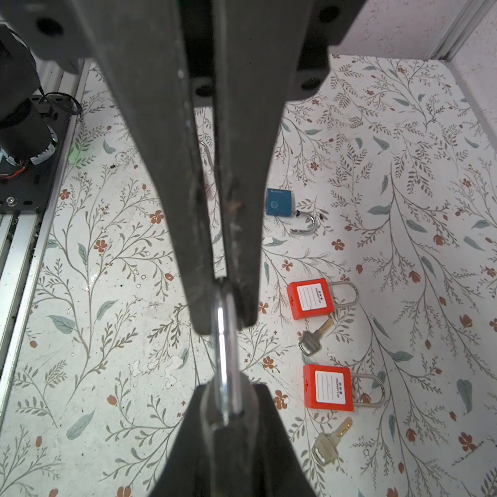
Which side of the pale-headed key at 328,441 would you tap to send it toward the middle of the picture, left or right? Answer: right
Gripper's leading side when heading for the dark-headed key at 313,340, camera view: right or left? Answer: right
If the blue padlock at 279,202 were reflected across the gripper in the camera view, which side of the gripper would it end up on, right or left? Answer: left
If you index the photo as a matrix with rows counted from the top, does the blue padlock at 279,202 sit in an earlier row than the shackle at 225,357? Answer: yes
